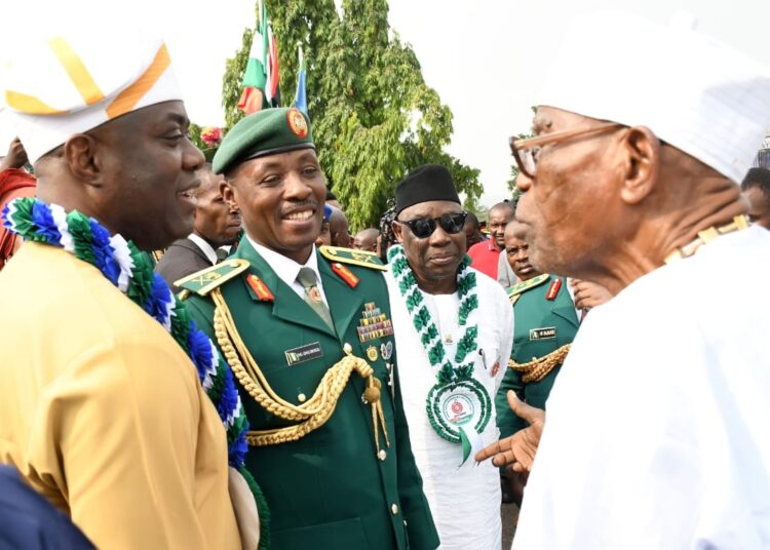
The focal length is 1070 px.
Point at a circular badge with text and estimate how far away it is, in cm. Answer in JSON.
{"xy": [458, 408], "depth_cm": 204.3}
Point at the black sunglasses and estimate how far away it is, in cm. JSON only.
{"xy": [430, 224], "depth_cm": 219.5}
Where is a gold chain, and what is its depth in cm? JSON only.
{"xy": [281, 405], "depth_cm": 158.9}
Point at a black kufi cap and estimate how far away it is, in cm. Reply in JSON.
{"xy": [425, 187], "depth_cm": 223.1}
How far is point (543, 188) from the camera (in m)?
1.364
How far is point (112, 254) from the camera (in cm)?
134.0
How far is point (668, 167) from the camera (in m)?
1.294
